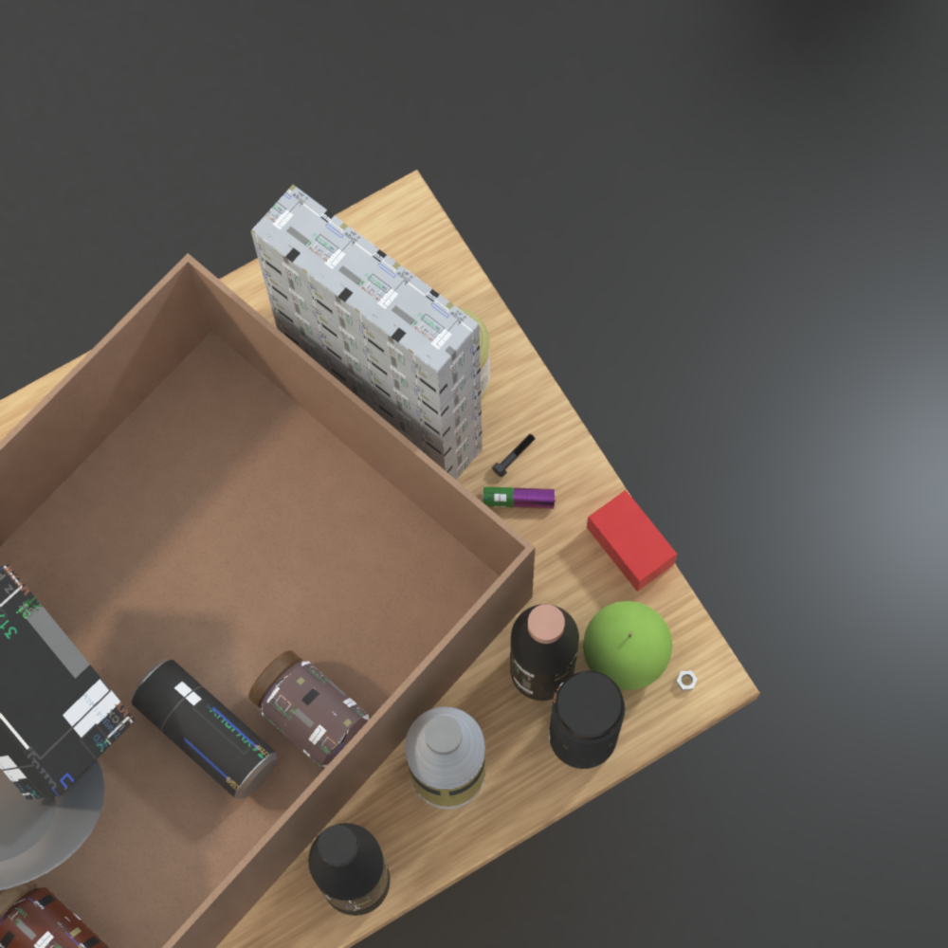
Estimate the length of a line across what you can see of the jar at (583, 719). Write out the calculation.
True span ≈ 5.9 cm
Edges: (550, 715), (621, 724)
Span in pixels = √((621 − 550)² + (724 − 715)²) = 72 px
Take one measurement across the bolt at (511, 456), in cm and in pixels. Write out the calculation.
True span ≈ 5.0 cm
Edges: (496, 473), (533, 435)
Span in pixels = √((533 − 496)² + (473 − 435)²) = 53 px
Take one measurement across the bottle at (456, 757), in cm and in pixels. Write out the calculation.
True span ≈ 6.4 cm
Edges: (407, 757), (484, 757)
Span in pixels = 484 − 407 = 77 px
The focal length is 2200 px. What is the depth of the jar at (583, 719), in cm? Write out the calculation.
Distance from the camera = focal length × true span ÷ span in pixels = 2200 × 5.9 ÷ 72 = 180.3 cm
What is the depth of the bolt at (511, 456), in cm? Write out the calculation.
Distance from the camera = focal length × true span ÷ span in pixels = 2200 × 5.0 ÷ 53 = 207.5 cm
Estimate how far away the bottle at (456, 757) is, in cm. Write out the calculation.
Distance from the camera = focal length × true span ÷ span in pixels = 2200 × 6.4 ÷ 77 = 182.9 cm
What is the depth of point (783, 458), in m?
2.838
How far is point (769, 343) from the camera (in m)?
2.885
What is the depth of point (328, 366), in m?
1.940
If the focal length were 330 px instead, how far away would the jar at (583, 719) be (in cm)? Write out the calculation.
Distance from the camera = focal length × true span ÷ span in pixels = 330 × 5.9 ÷ 72 = 27.0 cm
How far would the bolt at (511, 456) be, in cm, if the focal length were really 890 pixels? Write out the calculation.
Distance from the camera = focal length × true span ÷ span in pixels = 890 × 5.0 ÷ 53 = 84.0 cm
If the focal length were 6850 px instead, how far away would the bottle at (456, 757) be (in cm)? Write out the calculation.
Distance from the camera = focal length × true span ÷ span in pixels = 6850 × 6.4 ÷ 77 = 569.4 cm
